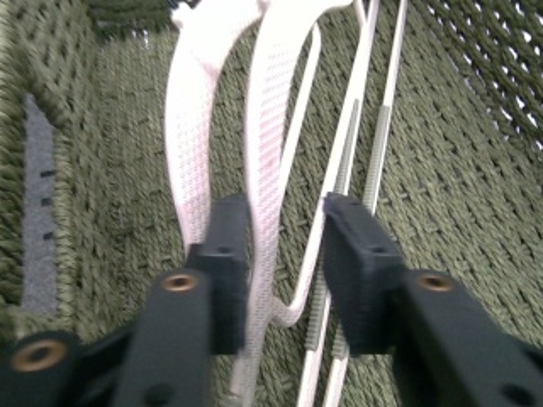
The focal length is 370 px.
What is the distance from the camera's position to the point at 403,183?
22.7 cm

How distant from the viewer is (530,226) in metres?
0.22

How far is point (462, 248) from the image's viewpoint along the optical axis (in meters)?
0.21

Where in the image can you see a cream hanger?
[265,160]

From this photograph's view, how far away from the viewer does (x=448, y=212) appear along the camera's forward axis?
21.9 cm

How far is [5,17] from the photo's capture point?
114 millimetres

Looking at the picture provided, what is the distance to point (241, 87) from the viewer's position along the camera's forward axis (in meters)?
0.25

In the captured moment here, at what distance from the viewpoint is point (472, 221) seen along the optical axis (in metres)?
0.22

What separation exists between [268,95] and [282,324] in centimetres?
12.7

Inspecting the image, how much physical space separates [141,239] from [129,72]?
128 mm

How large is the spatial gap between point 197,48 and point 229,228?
4.5 centimetres

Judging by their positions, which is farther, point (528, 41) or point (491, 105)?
point (491, 105)

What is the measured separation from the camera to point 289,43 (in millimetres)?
86

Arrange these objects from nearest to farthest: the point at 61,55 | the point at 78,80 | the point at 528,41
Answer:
the point at 61,55
the point at 78,80
the point at 528,41

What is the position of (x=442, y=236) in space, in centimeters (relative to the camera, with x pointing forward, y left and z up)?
(21.3, -9.5, -1.9)

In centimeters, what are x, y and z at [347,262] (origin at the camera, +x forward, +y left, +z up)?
(8.4, -1.7, -1.3)

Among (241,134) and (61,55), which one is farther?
(241,134)

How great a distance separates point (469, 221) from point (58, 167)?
0.21 metres
